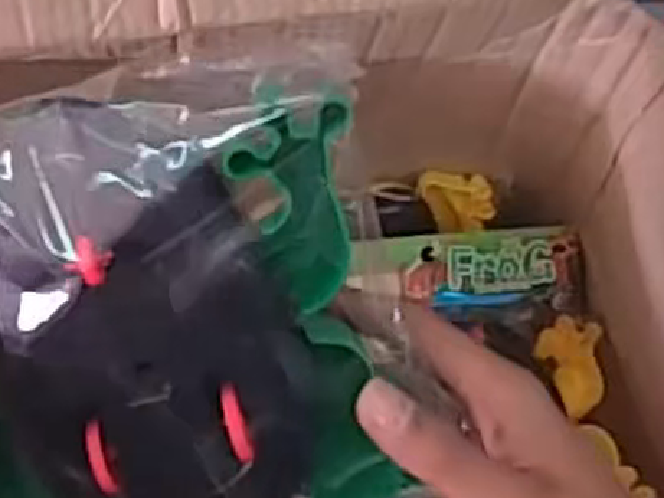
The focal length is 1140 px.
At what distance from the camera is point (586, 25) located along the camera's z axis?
1.866ft

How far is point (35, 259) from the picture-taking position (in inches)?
12.38

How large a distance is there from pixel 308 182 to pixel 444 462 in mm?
95

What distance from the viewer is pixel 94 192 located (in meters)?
0.32

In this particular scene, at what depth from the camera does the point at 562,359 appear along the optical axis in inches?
26.73

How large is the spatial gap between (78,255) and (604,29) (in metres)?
0.34

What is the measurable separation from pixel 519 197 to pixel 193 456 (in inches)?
16.20

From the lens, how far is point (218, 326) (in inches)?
12.98

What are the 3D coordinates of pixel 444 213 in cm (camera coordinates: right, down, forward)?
(6.9, -2.2, 72.9)

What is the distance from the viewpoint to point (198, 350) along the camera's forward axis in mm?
332

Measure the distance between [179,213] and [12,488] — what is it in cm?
11.5

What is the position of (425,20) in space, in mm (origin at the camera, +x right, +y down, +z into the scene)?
(42, -106, 545)

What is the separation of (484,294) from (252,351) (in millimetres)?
388

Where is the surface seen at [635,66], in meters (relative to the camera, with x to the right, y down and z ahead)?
(0.141, -0.085, 0.562)

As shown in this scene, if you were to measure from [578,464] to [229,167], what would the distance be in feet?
0.47

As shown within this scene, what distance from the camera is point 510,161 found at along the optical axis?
0.69m

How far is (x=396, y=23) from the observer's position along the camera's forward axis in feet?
1.78

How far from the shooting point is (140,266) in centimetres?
31.9
